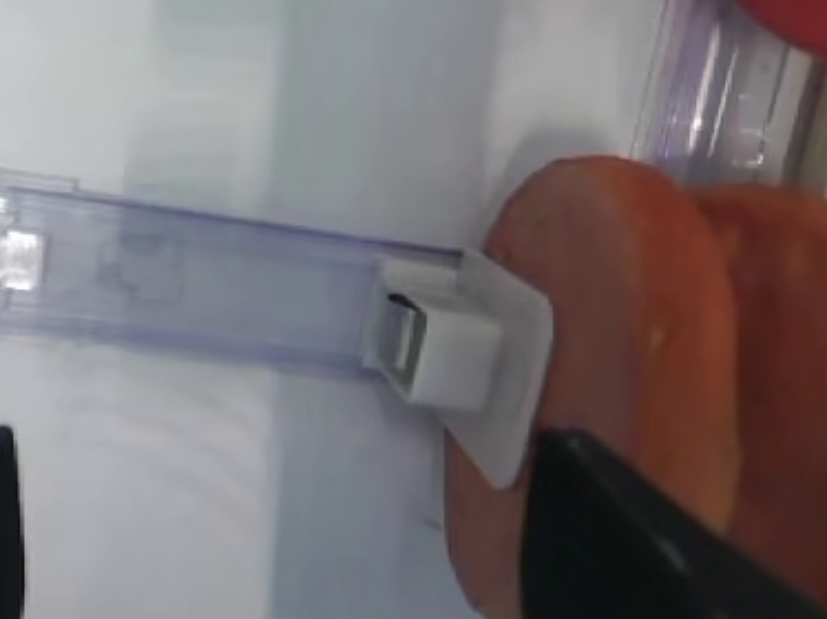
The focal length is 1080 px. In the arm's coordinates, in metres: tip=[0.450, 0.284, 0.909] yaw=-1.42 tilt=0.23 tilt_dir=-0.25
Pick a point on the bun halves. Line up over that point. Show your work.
Bun halves: at (708, 390)
Where the gripper would land: (215, 250)
Offset right in the picture ≈ 0.069 m
Offset up in the picture ≈ -0.004 m
Picture right, in the arm's axes = (cos(yaw), sin(yaw)) = (cos(-1.42), sin(-1.42)) = (0.150, -0.989)
Picture up, in the arm's axes = (-sin(yaw), cos(yaw)) = (0.989, 0.150)
Move = offset right * picture right + offset up * picture up = 0.069 * (0.150, -0.989) + (-0.004) * (0.989, 0.150) = (0.006, -0.069) m
Goal = tip + move = (0.450, 0.284) + (0.006, -0.069) = (0.456, 0.215) m
Distance to move = sqrt(0.006^2 + (-0.069)^2) = 0.069 m
Lined up before the move (within 0.02 m)? 0.069 >= 0.02, so no
